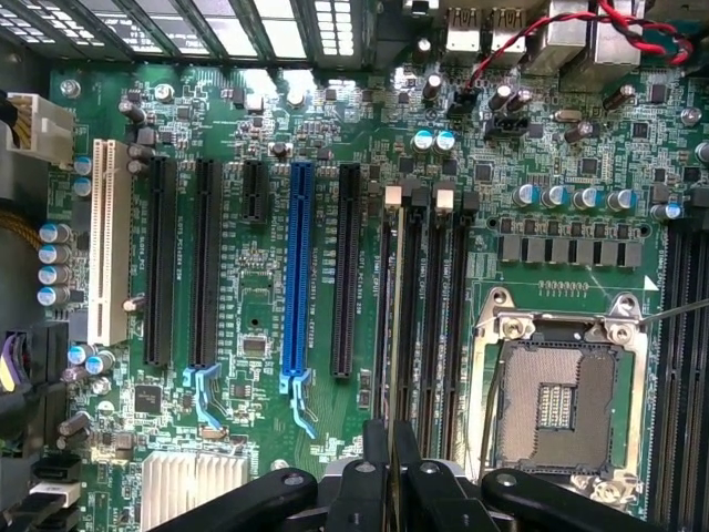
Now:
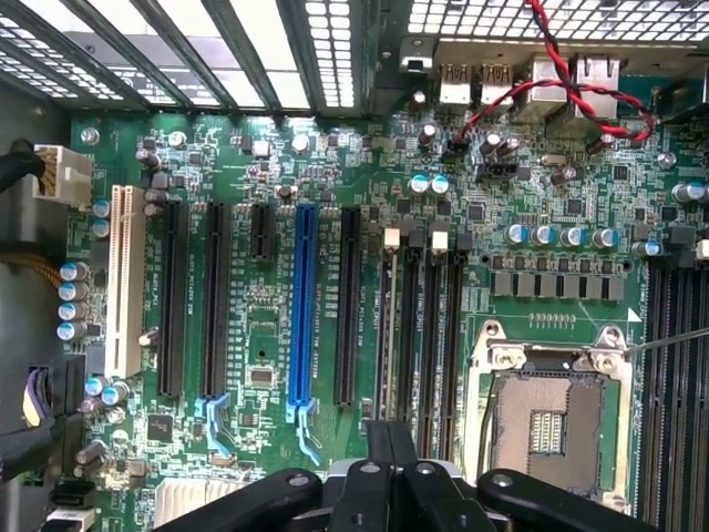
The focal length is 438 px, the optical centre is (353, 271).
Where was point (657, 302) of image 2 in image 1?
[676, 269]
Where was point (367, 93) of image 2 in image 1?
[367, 41]
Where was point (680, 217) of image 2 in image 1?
[703, 179]
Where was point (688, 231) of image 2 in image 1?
out of view
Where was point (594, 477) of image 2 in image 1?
[604, 453]
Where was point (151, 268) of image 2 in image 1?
[137, 231]
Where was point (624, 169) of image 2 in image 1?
[644, 126]
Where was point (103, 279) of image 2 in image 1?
[86, 242]
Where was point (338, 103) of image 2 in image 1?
[336, 51]
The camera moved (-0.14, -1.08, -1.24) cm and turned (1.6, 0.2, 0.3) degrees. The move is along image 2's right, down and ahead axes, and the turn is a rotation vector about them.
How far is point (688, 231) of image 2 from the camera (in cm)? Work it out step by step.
Same point in image 1: out of view, so can't triangulate
Depth by eye ≈ 19.7 cm
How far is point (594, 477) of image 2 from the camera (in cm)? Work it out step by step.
Same point in image 1: (604, 453)
Lens distortion: small
Without the rotation = (604, 453) rotated by (-1.6, -0.2, -0.3) degrees = (606, 466)
Parallax in x = 606 - 594 = 12 px
Pixels from centre = 606 - 353 = 253 px
Depth = (focal length · move right - pixels from centre · move ahead) / parallax = (438 · (-0.14) - 253 · (-1.24)) / 12 = (-61.32 - (-313.72)) / 12 = 252.4 / 12 = 21.0 cm
